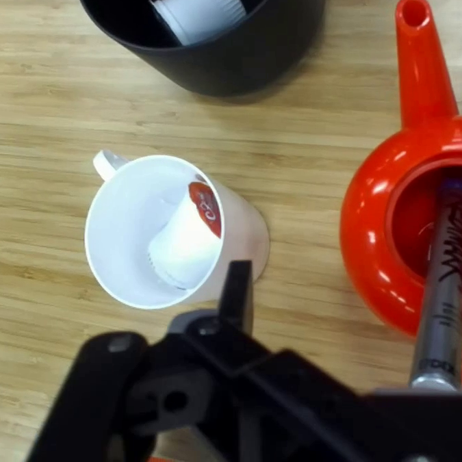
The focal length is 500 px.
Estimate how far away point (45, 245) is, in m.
0.346
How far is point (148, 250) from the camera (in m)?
0.273
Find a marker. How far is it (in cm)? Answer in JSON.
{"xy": [437, 367], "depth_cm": 14.5}
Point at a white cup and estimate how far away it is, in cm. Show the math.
Position in the image: (138, 220)
Endpoints: (86, 226), (269, 241)
Size in the image = √((269 − 86)² + (241 − 226)²) = 184 px
Physical size ≈ 9.9 cm
Depth = focal length × physical size ÷ size in the image = 500 × 9.9 ÷ 184 = 26.9 cm
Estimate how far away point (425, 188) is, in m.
0.228
